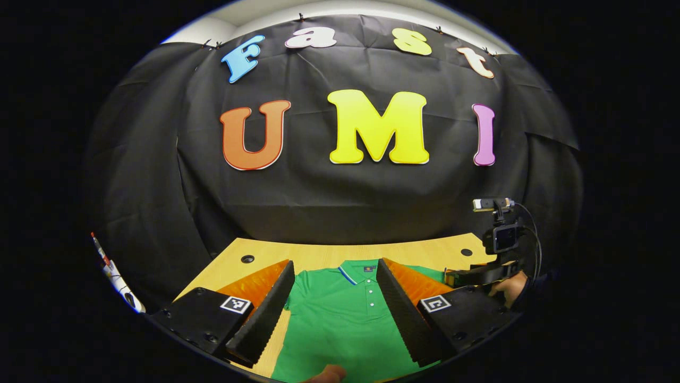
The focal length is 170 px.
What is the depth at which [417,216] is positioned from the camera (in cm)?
57.6

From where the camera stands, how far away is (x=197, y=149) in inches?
20.27

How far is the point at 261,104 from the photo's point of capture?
52.6cm

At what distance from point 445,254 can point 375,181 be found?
0.39 metres

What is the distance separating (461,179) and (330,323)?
2.178ft

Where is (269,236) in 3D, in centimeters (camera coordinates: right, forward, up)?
(-27.9, 63.0, -19.4)

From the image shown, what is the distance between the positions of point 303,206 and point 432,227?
509 mm

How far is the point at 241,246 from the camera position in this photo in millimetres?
577

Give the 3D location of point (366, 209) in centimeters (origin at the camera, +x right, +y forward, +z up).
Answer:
(9.6, 58.0, -6.0)

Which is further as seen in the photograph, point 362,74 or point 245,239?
point 245,239

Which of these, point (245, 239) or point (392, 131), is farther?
point (245, 239)

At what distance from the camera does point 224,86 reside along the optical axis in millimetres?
493

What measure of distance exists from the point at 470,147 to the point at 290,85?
29.05 inches

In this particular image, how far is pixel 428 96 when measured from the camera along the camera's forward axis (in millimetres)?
451

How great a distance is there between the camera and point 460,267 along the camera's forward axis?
0.40 metres

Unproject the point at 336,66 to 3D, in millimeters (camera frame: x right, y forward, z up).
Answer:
(-8, 474, 553)

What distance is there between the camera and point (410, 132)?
487 mm

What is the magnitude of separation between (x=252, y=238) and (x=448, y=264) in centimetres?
75.6

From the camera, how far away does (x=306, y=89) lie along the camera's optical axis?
51.3 cm

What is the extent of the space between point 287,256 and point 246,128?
0.56 metres
